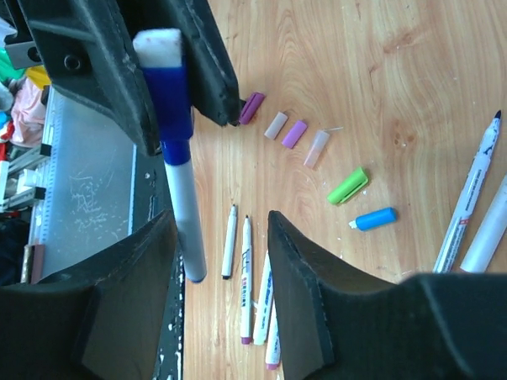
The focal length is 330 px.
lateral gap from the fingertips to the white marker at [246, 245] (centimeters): right by 1.8
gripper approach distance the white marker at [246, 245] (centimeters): 9.1
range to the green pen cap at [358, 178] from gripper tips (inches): 7.0
